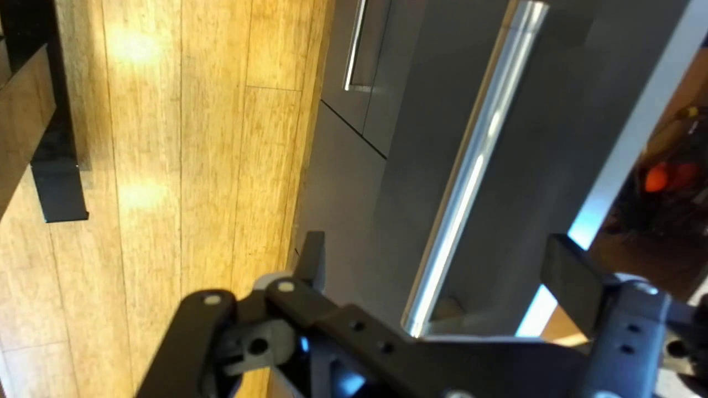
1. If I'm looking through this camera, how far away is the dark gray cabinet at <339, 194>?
It's about 84.5 cm away.
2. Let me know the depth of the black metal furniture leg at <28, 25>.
It's 62.8 cm away.
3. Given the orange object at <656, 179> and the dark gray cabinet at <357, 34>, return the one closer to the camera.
Pretty sure it's the orange object.
